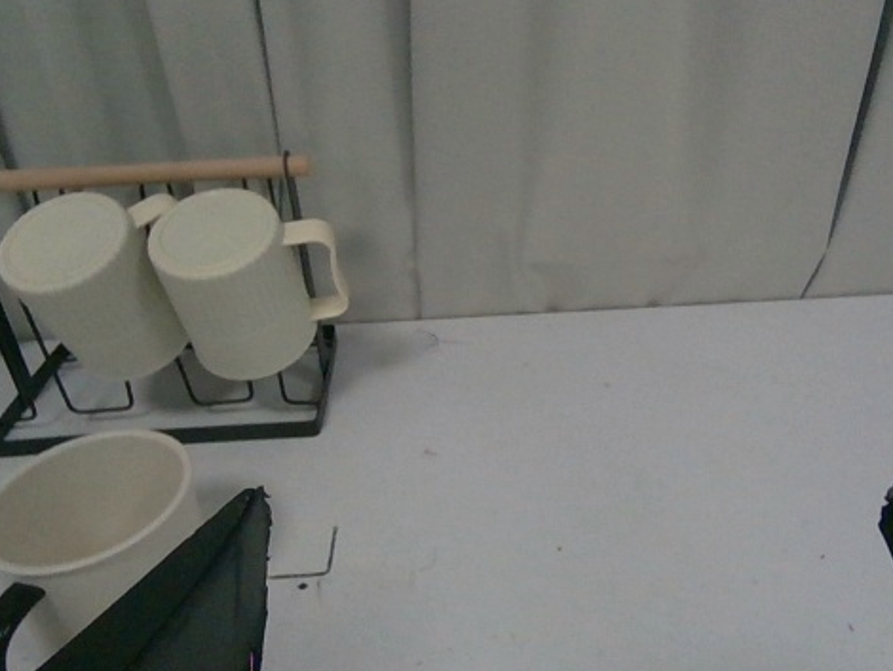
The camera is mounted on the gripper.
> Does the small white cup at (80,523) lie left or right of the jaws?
left
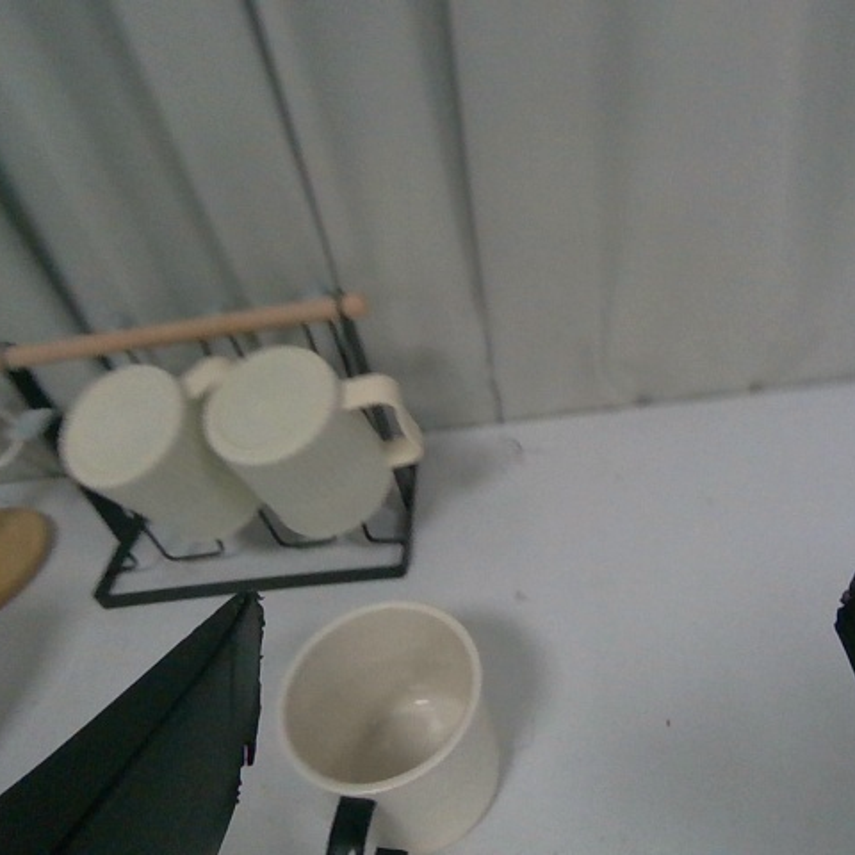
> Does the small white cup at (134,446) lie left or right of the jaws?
left
